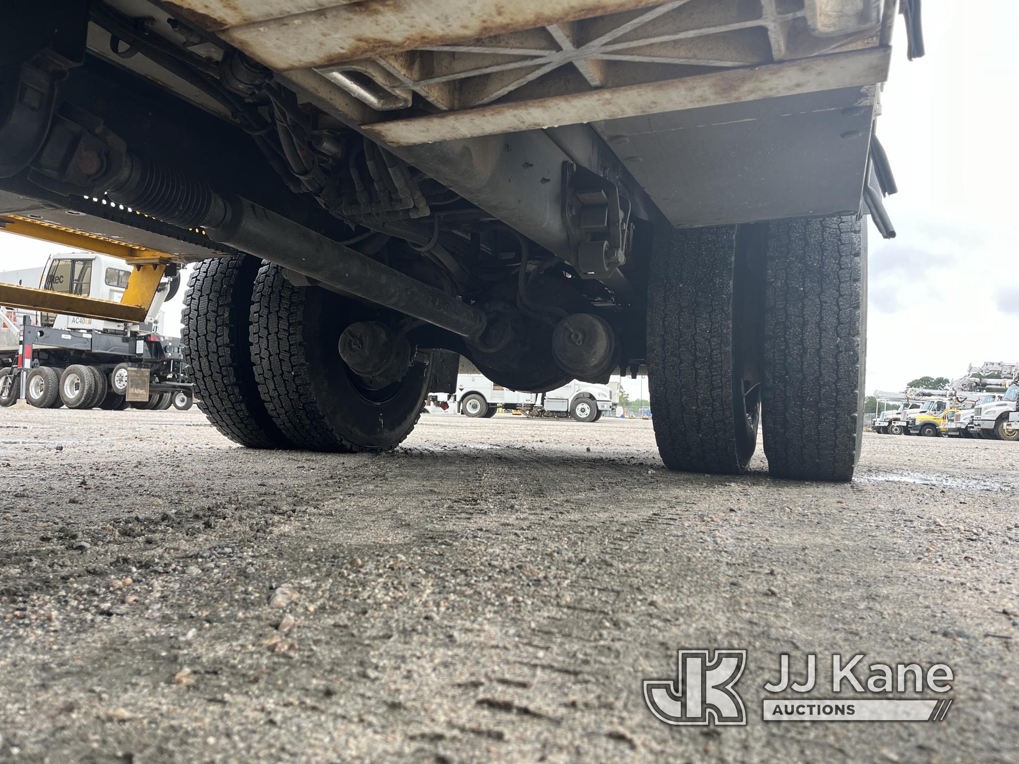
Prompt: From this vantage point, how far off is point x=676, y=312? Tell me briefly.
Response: Close to 2.63 m.

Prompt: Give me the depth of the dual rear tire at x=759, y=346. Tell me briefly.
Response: 2.80 m or so.

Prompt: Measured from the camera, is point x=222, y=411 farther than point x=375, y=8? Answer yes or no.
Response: yes

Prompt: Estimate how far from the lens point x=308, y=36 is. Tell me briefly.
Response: Point x=308, y=36 sits about 1.41 m away.

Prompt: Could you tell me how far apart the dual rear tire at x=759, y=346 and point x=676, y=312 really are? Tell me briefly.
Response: Somewhere around 0.36 m.

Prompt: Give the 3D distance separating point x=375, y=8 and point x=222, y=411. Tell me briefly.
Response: Around 2.15 m.

